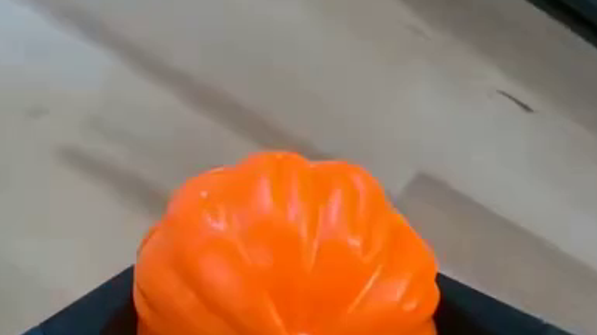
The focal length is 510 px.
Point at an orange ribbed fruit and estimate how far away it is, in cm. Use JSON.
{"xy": [287, 297], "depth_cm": 7.6}
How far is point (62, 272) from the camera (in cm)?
19.2
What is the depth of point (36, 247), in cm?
19.0
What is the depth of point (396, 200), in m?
0.187
